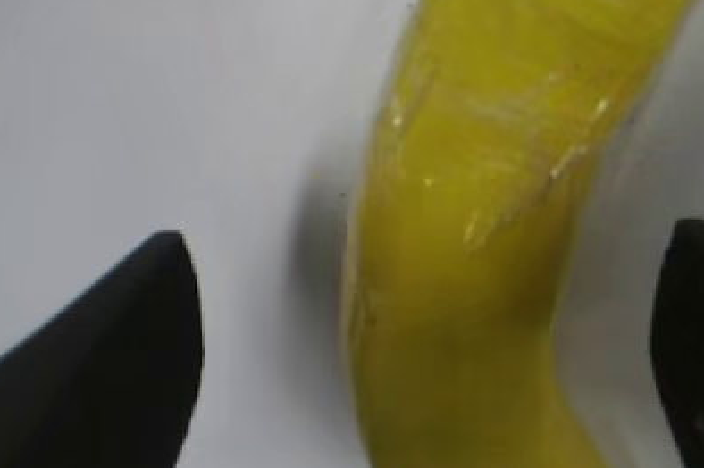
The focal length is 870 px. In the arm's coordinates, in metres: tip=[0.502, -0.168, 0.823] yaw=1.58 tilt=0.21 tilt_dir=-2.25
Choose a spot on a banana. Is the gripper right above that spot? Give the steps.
Banana: pixel (506, 186)
Going straight down, the gripper lands at: (447, 240)
Error right in the picture ≈ 0.009 m
Error up in the picture ≈ 0.009 m
Picture right, in the arm's axes = (cos(yaw), sin(yaw)) = (cos(1.58), sin(1.58)) = (-0.009, 1.000)
Picture up, in the arm's axes = (-sin(yaw), cos(yaw)) = (-1.000, -0.009)
Move = error right × picture right + error up × picture up = 0.009 × (-0.009, 1.000) + 0.009 × (-1.000, -0.009) = (-0.009, 0.009) m
Goal = tip + move = (0.502, -0.168) + (-0.009, 0.009) = (0.493, -0.159) m
Length of the move = √((-0.009)² + 0.009²) = 0.013 m
Lined up (within 0.02 m)? 0.013 < 0.02, so yes
